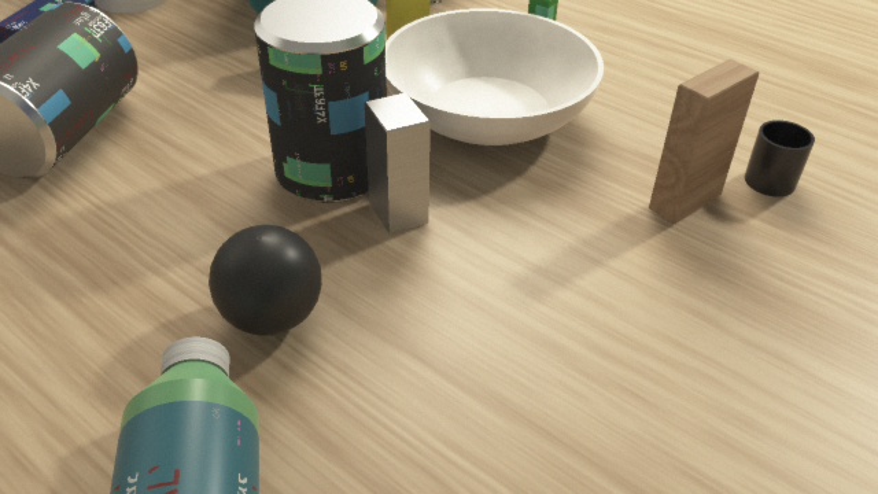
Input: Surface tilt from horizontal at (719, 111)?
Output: around 90°
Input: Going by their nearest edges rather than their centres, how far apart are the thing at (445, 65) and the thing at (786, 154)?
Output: around 105 millimeters
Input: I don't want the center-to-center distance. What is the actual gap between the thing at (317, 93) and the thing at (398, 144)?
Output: around 5 millimeters
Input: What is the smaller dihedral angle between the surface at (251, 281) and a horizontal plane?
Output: around 49°
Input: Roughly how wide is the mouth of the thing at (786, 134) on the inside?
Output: around 30 millimeters
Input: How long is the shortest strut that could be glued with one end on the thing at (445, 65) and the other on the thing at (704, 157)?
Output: around 68 millimeters
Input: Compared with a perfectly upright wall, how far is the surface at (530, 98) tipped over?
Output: around 90°
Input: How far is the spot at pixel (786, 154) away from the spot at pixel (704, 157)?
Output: around 64 millimeters
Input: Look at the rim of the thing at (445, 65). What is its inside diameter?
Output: around 147 millimeters
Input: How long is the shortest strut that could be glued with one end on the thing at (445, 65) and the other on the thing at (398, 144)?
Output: around 33 millimeters
